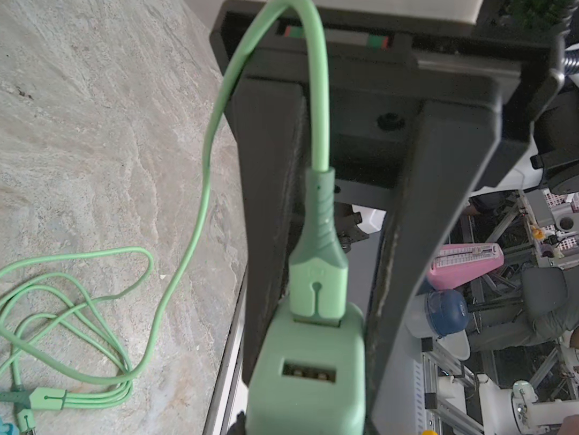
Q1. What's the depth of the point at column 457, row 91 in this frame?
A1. 9.7 cm

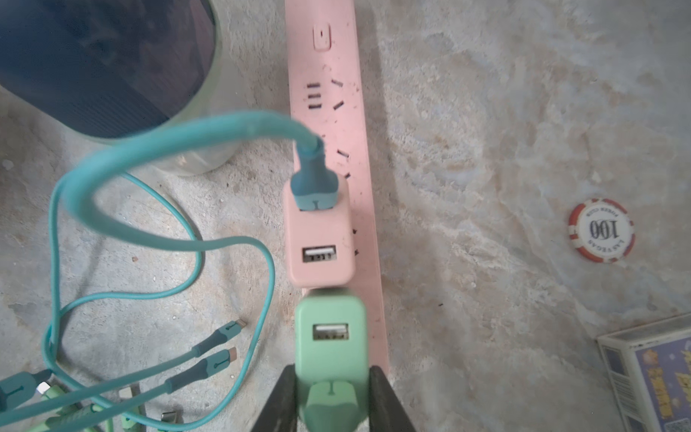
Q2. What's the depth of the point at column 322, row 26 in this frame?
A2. 16.8 cm

